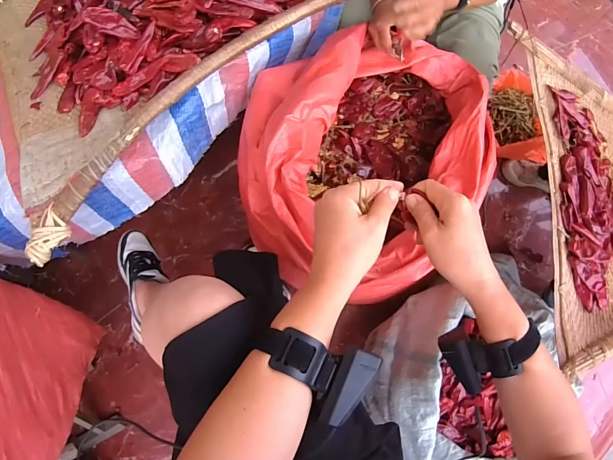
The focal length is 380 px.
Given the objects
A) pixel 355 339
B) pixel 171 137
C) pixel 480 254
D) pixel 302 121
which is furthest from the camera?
pixel 355 339

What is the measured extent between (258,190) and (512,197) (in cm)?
91.7

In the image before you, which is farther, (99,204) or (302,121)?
(99,204)

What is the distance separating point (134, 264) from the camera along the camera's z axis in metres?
0.680

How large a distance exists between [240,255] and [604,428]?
2.103m

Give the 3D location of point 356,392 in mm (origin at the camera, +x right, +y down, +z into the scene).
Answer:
(37, 128, 277)

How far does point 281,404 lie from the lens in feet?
0.853

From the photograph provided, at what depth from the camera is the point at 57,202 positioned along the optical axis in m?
0.433

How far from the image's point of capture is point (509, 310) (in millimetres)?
291

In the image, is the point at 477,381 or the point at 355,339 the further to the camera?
the point at 355,339

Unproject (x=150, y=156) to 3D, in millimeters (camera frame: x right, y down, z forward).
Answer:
(-244, -116, 542)

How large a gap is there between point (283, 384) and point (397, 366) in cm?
49.2

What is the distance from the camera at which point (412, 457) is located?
64.4cm

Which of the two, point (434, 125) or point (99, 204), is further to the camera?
point (434, 125)

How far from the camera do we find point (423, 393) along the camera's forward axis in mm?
634

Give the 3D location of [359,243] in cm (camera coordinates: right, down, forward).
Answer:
(4.4, 1.1, 31.7)

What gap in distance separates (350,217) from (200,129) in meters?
0.375

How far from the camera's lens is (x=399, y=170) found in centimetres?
62.9

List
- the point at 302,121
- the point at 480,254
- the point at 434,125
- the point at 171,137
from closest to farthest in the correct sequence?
the point at 480,254 < the point at 302,121 < the point at 171,137 < the point at 434,125

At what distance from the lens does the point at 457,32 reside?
696 millimetres

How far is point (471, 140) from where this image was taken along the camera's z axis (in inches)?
20.77

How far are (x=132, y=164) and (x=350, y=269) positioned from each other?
405 millimetres

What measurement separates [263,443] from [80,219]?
1.699 ft
